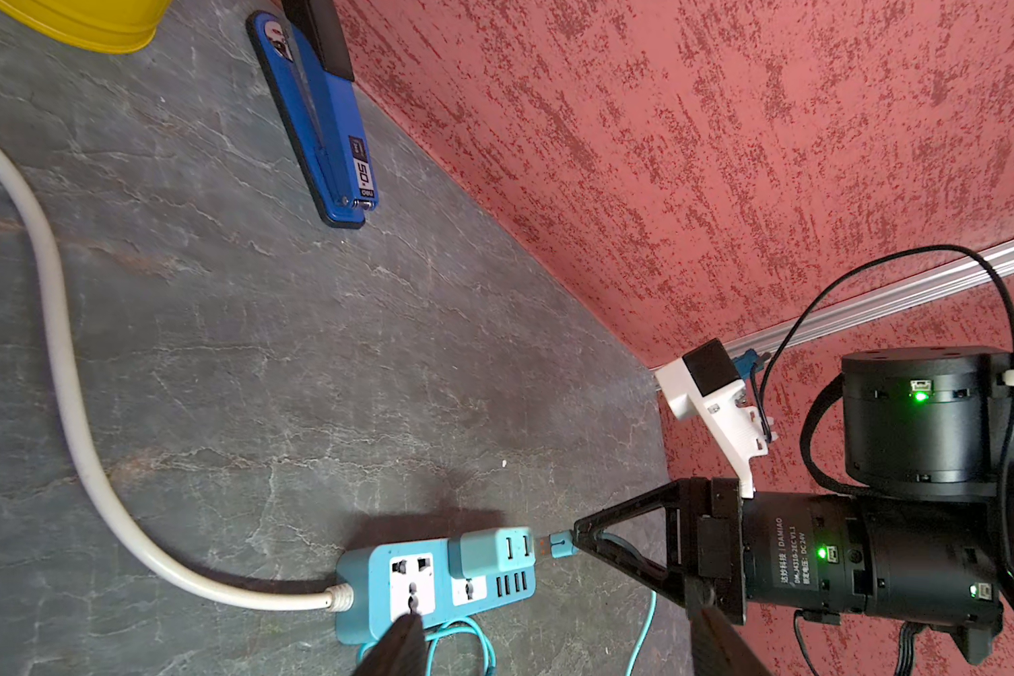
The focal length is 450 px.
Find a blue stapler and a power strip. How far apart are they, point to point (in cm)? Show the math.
Blue stapler: at (300, 45), depth: about 32.0 cm
Power strip: at (466, 575), depth: about 29.9 cm
Offset across the image: about 36.2 cm
Depth offset = 32.0 - 29.9 = 2.1 cm
Straight-line distance = sqrt(offset across the image^2 + depth offset^2) = sqrt(36.2^2 + 2.1^2) = 36.3 cm
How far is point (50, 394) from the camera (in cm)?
19.4
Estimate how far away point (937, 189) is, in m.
0.577
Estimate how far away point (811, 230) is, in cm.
62.7
